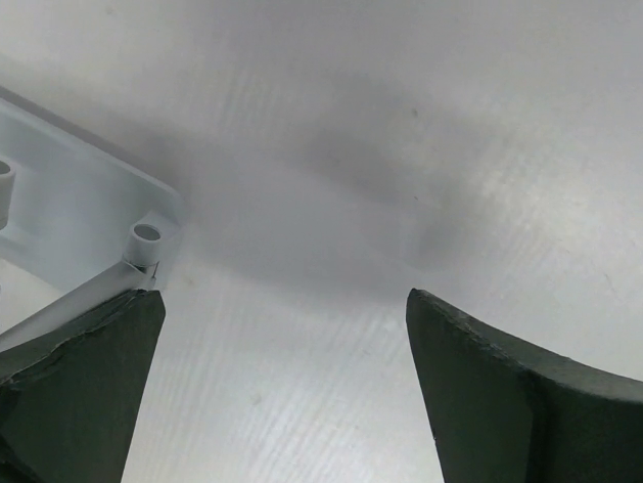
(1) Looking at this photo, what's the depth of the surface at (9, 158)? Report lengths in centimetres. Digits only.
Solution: 16.9
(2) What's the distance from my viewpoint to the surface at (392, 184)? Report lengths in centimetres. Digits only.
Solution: 16.1
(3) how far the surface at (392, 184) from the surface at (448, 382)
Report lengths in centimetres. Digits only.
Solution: 7.3
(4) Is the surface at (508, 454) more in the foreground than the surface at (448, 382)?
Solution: Yep.
